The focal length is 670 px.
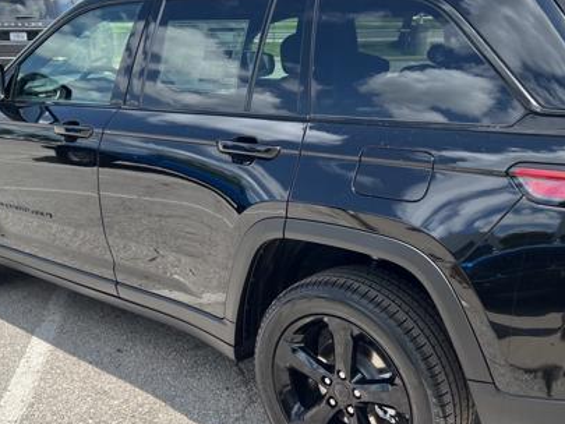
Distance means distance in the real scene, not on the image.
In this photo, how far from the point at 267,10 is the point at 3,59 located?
40.5 ft

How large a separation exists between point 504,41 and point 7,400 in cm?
258

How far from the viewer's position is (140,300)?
10.1ft

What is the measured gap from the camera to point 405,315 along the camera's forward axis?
2.14 meters

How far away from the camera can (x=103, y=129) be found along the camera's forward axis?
2.96 meters

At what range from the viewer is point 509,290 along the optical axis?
1906 millimetres

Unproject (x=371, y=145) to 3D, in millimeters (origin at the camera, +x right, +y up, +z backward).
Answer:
(288, 214, -2147)

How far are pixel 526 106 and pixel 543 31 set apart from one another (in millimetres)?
227

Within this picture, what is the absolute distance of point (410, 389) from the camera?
84.8 inches

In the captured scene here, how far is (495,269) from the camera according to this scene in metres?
1.91

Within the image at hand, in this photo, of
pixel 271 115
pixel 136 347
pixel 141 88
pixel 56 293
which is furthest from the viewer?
pixel 56 293

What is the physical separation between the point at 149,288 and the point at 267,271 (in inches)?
27.0

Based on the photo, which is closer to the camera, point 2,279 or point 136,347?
point 136,347

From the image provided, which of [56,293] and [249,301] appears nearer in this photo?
[249,301]

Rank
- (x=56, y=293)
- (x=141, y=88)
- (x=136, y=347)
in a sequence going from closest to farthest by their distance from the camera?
(x=141, y=88), (x=136, y=347), (x=56, y=293)

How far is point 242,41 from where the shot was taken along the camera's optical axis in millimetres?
2656

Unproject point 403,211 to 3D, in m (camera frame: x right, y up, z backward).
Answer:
(0.37, 0.00, -2.04)

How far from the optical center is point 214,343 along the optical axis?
111 inches

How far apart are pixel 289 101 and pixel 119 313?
2.05m

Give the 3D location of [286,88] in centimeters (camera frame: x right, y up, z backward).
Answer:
(2, 46, -246)

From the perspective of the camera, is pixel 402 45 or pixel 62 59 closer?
pixel 402 45

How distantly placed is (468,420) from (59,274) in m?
2.17

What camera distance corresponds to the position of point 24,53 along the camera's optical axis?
11.4 feet
